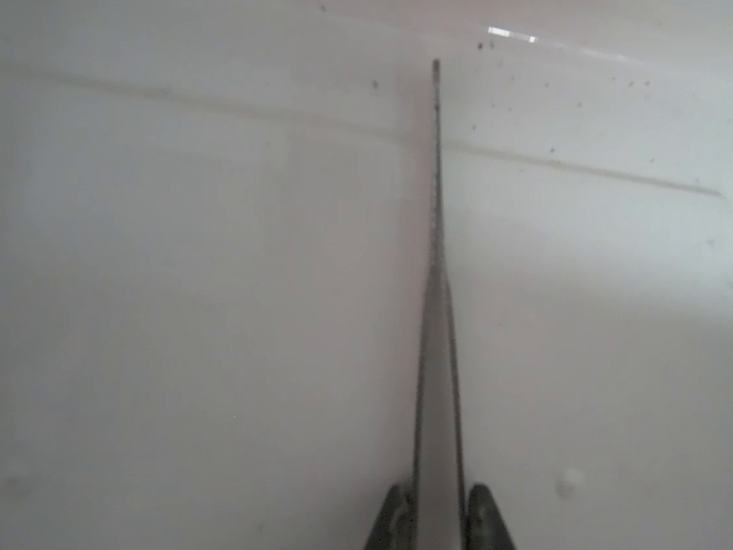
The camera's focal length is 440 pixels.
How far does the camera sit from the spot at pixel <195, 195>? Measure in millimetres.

86

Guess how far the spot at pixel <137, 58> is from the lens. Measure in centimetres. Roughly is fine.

8

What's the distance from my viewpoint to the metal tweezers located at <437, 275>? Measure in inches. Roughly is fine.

4

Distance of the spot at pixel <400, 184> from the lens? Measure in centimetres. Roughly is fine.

9

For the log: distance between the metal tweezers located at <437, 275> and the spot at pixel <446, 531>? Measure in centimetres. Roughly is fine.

5

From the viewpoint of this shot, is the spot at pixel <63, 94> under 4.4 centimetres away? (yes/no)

no

